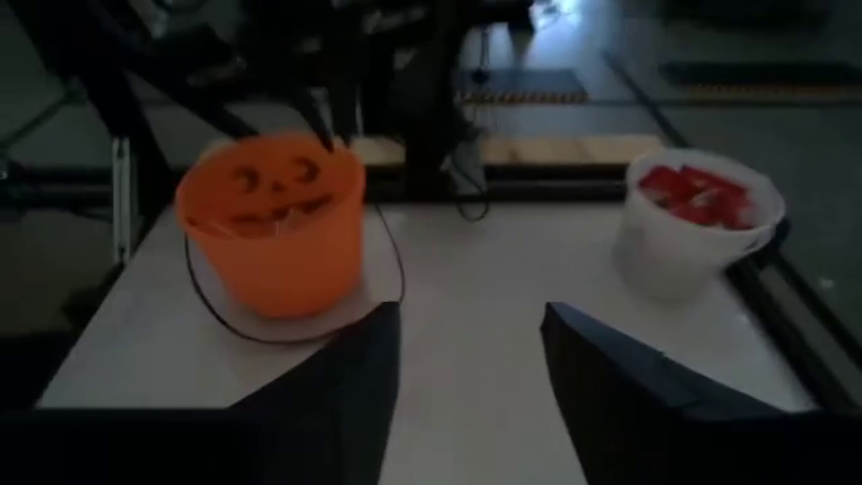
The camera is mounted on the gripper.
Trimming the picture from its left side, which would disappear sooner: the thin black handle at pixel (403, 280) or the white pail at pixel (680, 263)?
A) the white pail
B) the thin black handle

B) the thin black handle

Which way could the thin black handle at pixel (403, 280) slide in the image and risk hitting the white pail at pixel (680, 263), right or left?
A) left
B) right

B) right

